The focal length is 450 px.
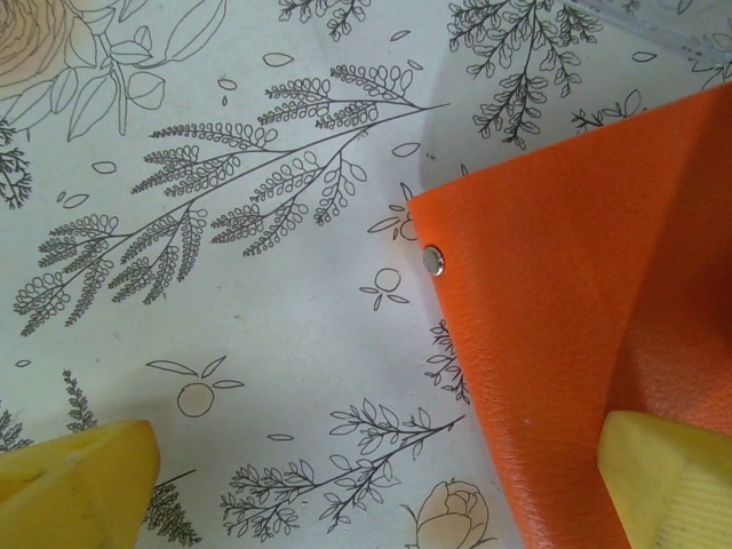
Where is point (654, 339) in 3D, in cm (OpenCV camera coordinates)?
(5.7, 1.3, 8.9)

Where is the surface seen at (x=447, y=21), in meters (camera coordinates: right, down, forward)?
(0.019, -0.060, 0.105)

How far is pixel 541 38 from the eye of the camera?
0.345 ft

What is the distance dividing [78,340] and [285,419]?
0.052 meters

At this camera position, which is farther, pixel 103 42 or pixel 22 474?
pixel 103 42

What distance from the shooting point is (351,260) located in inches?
4.08

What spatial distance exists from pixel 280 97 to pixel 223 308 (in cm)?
5.1

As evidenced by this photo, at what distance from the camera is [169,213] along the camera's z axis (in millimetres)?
104

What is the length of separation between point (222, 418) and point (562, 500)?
7.5cm

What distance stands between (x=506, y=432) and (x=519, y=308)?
1.03 inches

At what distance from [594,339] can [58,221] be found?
0.121 metres

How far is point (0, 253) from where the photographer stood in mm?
103

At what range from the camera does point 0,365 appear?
102mm

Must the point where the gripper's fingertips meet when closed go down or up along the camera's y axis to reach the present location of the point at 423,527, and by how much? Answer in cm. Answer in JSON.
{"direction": "down", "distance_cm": 2.4}

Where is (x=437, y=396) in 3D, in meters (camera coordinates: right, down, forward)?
(0.016, 0.028, 0.103)

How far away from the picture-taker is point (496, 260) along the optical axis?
0.089 metres

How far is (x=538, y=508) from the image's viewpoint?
91 millimetres

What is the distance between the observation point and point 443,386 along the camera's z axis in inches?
4.06

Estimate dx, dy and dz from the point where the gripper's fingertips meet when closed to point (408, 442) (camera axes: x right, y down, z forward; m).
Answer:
(0.007, 0.004, 0.009)

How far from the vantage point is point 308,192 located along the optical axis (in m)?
0.104

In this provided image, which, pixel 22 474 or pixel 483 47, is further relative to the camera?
pixel 483 47

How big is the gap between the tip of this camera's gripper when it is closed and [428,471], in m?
0.018

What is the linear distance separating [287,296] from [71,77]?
0.073 m

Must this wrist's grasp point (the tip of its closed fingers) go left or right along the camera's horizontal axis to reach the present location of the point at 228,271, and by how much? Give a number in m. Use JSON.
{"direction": "left", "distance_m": 0.035}
